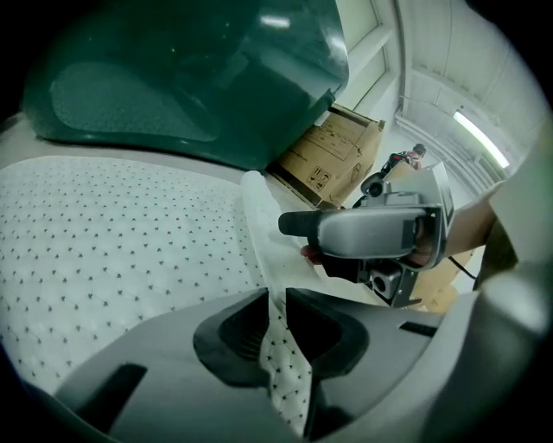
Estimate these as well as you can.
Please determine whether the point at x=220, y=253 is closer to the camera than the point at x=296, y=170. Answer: Yep
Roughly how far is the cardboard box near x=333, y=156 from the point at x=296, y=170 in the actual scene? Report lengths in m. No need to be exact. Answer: 0.22 meters
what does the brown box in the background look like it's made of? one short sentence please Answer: it looks like it's made of cardboard.
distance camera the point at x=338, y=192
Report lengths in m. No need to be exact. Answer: 0.76 meters
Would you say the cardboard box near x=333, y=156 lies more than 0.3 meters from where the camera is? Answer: Yep
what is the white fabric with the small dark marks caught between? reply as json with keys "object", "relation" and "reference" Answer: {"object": "white fabric with small dark marks", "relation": "between", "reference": "black gripper fingertips"}
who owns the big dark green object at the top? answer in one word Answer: unknown
